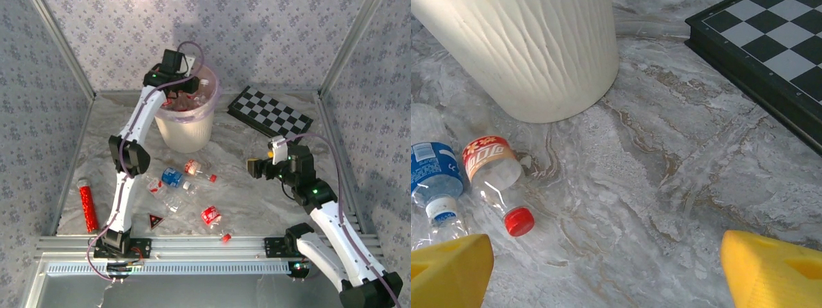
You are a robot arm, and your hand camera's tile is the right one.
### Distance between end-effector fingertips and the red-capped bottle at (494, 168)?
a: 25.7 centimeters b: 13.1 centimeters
a: 25.7 centimeters

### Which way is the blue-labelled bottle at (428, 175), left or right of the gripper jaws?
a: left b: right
a: left

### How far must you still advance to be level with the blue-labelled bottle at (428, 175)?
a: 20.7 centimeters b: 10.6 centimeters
a: 20.7 centimeters

